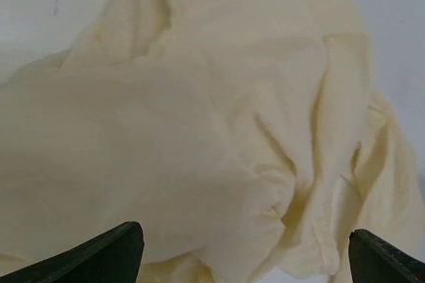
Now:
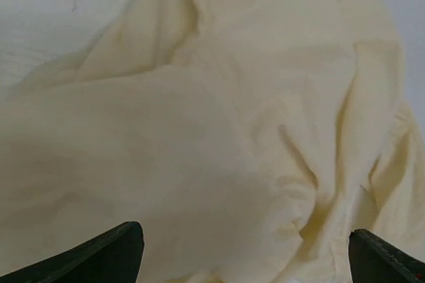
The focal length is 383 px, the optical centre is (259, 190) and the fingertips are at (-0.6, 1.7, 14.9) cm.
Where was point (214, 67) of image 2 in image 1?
[187, 58]
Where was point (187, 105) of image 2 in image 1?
[162, 94]
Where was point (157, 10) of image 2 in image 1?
[133, 9]
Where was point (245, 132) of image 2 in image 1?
[221, 120]
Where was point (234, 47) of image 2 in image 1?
[205, 38]
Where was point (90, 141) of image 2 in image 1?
[71, 129]
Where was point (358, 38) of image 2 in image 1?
[327, 31]
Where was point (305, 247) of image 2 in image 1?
[287, 234]
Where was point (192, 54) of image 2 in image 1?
[165, 46]
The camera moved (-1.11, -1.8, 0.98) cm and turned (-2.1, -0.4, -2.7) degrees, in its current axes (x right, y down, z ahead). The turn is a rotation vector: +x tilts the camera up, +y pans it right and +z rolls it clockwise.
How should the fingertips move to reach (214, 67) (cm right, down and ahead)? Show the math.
Match in image 1: (187, 58)
Lens distortion: small
With the camera's turn undone = (187, 58) rotated by (2.1, 0.4, 2.7) degrees = (196, 39)
Parallax in y = 39 - 67 = -28 px
Pixels from centre = 39 - 190 = -151 px
Depth = (focal length × move down - pixels from centre × move ahead) / parallax = (383 × (-1.8) - (-151) × 0.98) / (-28) = (-689.4 - (-147.98)) / (-28) = -541.42 / (-28) = 19.3 cm
Right of the camera = (x - centre x) × depth / focal length = (214 - 259) × 19.3 / 383 = -2.3 cm
Down from the camera = (y - centre y) × depth / focal length = (67 - 190) × 19.3 / 383 = -6.2 cm
From the fingertips = (right, down, depth) - fingertips = (-2.3, -6.2, 19.3) - (-0.6, 1.7, 14.9) = (-1.7, -7.9, 4.4) cm
Between the fingers? no
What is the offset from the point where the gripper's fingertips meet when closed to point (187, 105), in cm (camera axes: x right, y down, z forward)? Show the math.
Match in image 1: (162, 94)
Lens distortion: small
With the camera's turn undone = (162, 94) rotated by (2.1, 0.4, 2.7) degrees = (169, 75)
Parallax in y = 75 - 105 = -30 px
Pixels from centre = 75 - 190 = -115 px
Depth = (focal length × move down - pixels from centre × move ahead) / parallax = (383 × (-1.8) - (-115) × 0.98) / (-30) = (-689.4 - (-112.7)) / (-30) = -576.7 / (-30) = 19.2 cm
Right of the camera = (x - centre x) × depth / focal length = (187 - 259) × 19.2 / 383 = -3.6 cm
Down from the camera = (y - centre y) × depth / focal length = (105 - 190) × 19.2 / 383 = -4.3 cm
From the fingertips = (right, down, depth) - fingertips = (-3.6, -4.3, 19.2) - (-0.6, 1.7, 14.9) = (-3.0, -6.0, 4.3) cm
Between the fingers? no
